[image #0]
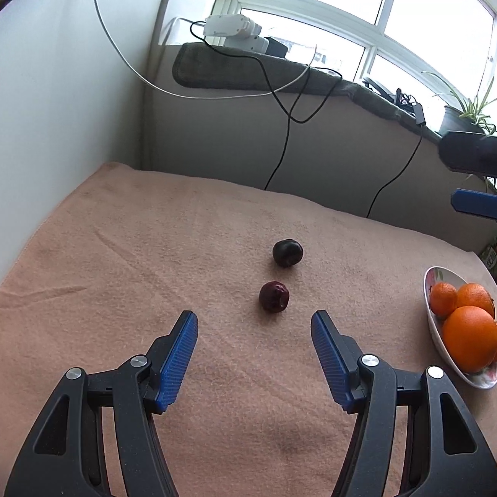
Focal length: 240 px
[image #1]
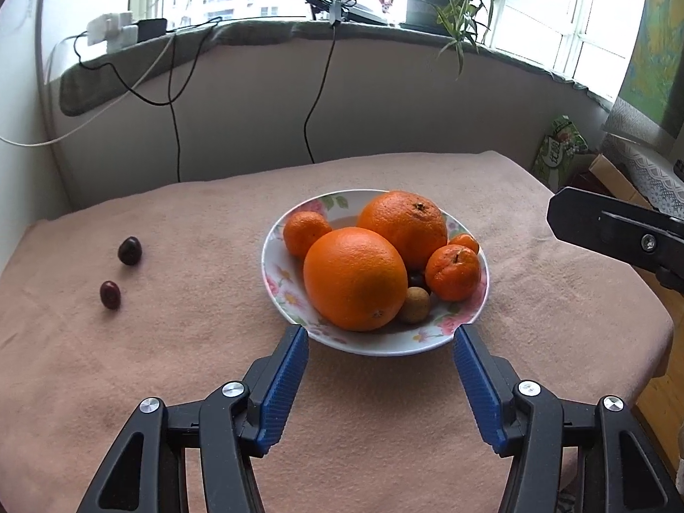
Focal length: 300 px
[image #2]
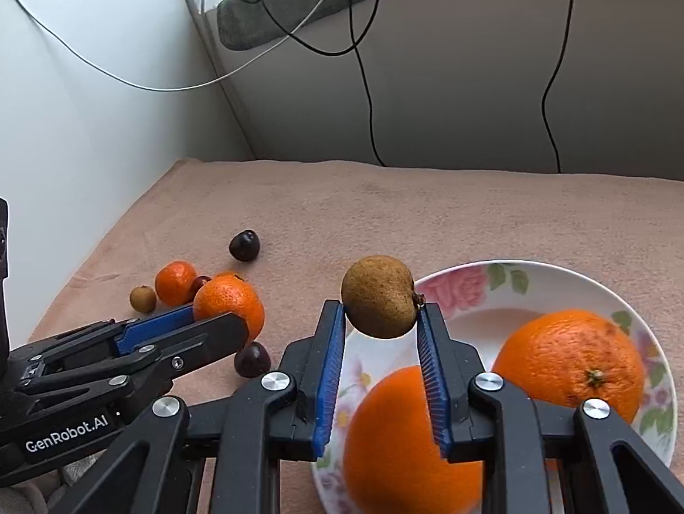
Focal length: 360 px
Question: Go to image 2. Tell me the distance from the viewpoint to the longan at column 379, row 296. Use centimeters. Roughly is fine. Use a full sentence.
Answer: From the lens, the longan at column 379, row 296 is about 12 centimeters away.

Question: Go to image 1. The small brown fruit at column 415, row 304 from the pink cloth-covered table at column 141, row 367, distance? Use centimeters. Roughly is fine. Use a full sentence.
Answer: The distance separating the small brown fruit at column 415, row 304 and the pink cloth-covered table at column 141, row 367 is roughly 21 centimeters.

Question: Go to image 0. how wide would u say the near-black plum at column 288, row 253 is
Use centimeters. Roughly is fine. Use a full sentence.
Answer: In reality, the near-black plum at column 288, row 253 is 3 centimeters wide.

